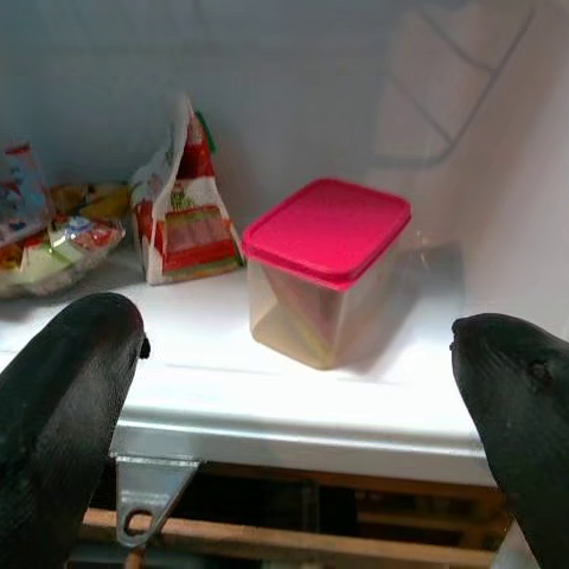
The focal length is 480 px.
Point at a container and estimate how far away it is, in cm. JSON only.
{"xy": [321, 251], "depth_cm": 22.3}
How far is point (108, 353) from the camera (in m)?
0.081
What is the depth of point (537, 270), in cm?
21.8
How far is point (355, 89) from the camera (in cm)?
32.4
